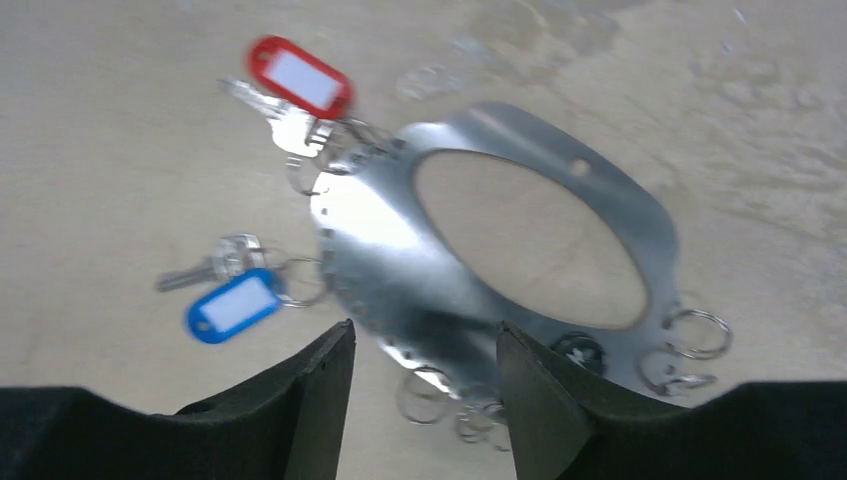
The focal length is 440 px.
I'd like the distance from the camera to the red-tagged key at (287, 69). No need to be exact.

185 mm

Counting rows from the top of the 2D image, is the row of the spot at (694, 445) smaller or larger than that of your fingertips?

larger

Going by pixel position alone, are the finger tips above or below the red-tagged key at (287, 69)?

below

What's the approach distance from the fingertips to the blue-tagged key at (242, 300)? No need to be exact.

32 mm

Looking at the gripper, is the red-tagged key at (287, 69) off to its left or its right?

left

